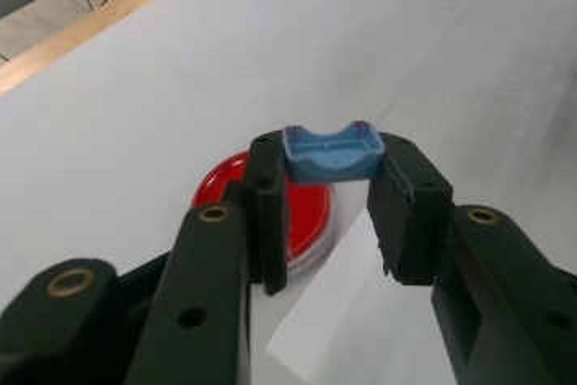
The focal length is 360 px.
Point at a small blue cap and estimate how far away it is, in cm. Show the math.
Location: (330, 154)
Edges: (285, 156), (384, 149)
Span in pixels = √((384 − 285)² + (156 − 149)²) = 99 px
Actual span ≈ 2.3 cm
Depth = focal length × actual span ÷ span in pixels = 360 × 2.3 ÷ 99 = 8.4 cm
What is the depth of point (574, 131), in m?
0.211
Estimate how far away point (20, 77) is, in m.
0.355
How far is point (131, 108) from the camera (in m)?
0.274
